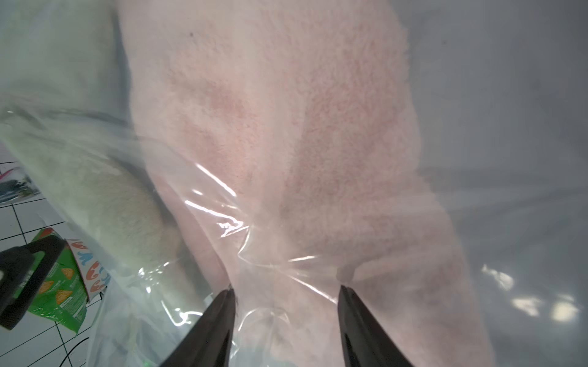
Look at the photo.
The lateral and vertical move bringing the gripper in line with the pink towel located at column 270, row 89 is one centimetre to the left and eight centimetres up.
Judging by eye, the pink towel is eight centimetres from the camera.
